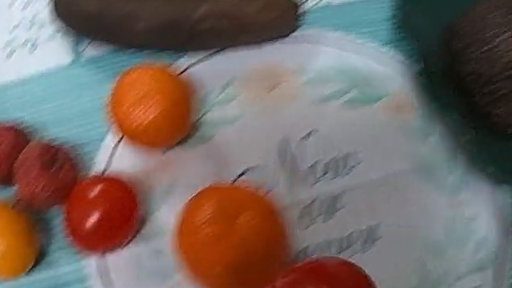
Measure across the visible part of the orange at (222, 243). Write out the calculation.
Actual size: about 4.0 cm
Edge pixels: (184, 263), (280, 215)
Apparent size = sqrt((280 - 184)^2 + (263 - 215)^2) = 107 px
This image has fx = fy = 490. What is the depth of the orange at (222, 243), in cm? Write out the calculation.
Depth = focal length * actual size / apparent size = 490 * 4.0 / 107 = 18.3 cm
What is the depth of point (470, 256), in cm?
22.0
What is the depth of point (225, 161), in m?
0.224
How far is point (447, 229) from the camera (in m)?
0.224
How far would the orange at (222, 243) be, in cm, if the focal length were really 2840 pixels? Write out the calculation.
Depth = focal length * actual size / apparent size = 2840 * 4.0 / 107 = 106.2 cm
